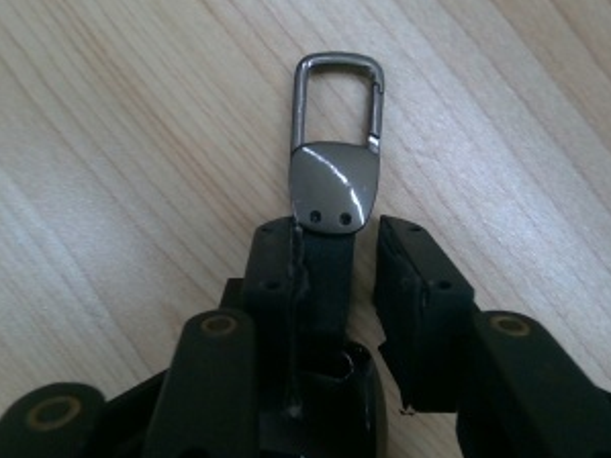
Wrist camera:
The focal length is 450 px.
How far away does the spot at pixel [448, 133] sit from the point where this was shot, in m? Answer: The spot at pixel [448, 133] sits about 0.109 m away.
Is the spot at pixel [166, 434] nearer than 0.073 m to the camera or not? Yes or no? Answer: Yes
